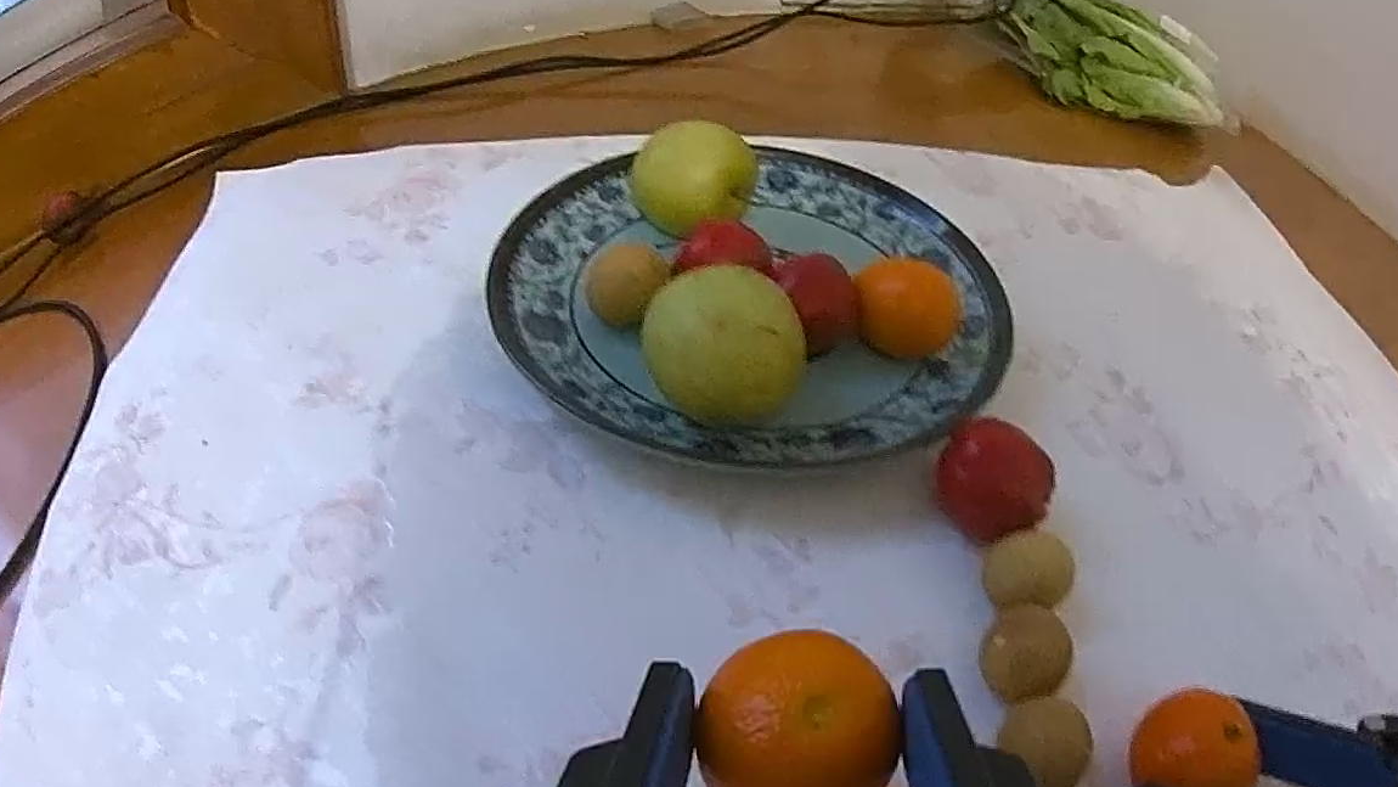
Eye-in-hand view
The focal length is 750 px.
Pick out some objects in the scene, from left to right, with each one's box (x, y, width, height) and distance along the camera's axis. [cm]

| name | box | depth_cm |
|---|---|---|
| blue patterned plate | [486, 147, 527, 323] | 22.6 |
| small brown round fruit | [584, 241, 86, 87] | 21.8 |
| green pear | [628, 120, 129, 117] | 23.9 |
| green pear | [641, 265, 165, 161] | 18.1 |
| red fruit | [672, 219, 101, 57] | 22.4 |
| red fruit | [771, 253, 88, 105] | 22.0 |
| red fruit | [935, 417, 120, 128] | 19.1 |
| small brown round fruit | [979, 603, 94, 99] | 16.6 |
| small brown round fruit | [982, 529, 94, 78] | 18.1 |

